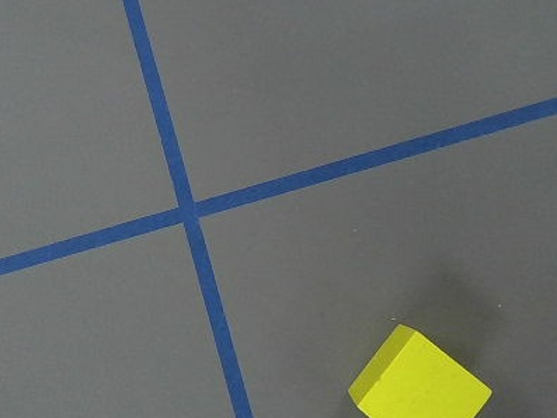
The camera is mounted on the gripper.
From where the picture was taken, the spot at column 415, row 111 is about 41 cm away.
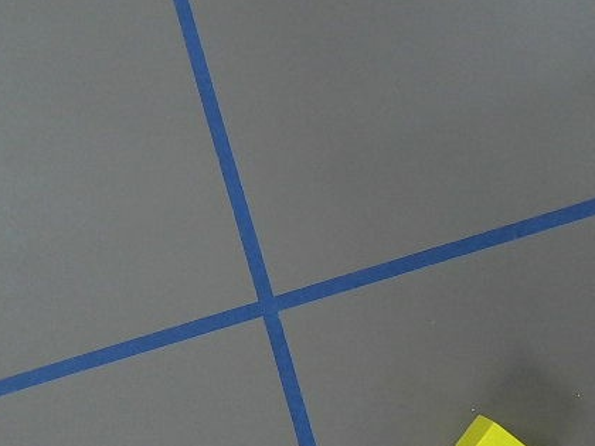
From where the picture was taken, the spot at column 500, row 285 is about 40 cm away.
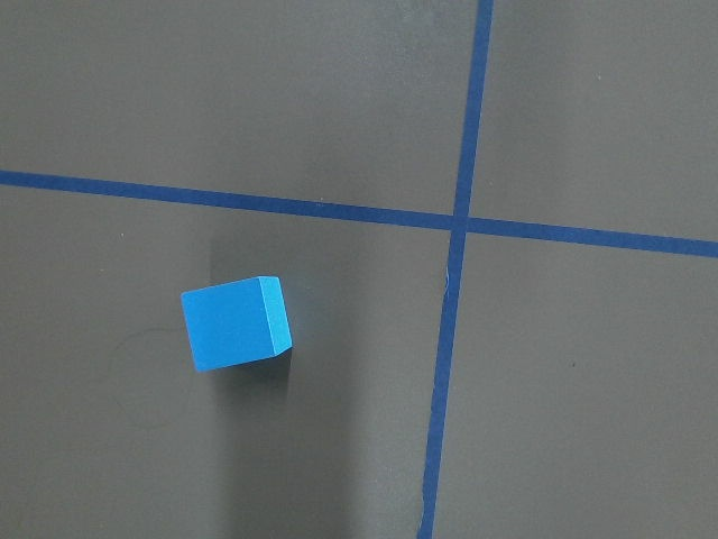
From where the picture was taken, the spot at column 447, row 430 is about 35 cm away.
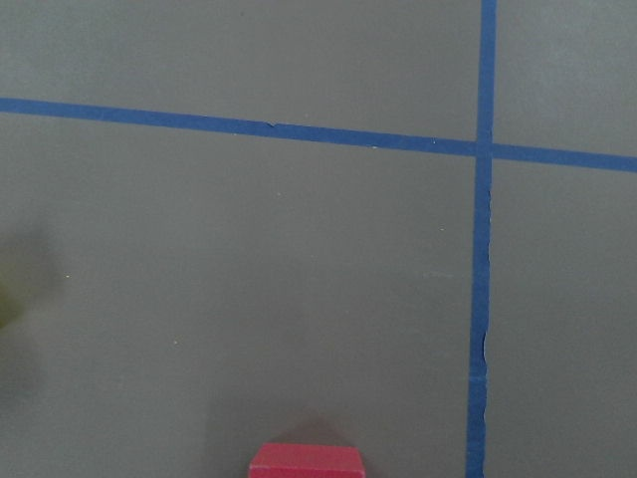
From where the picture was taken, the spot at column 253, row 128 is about 29 cm away.
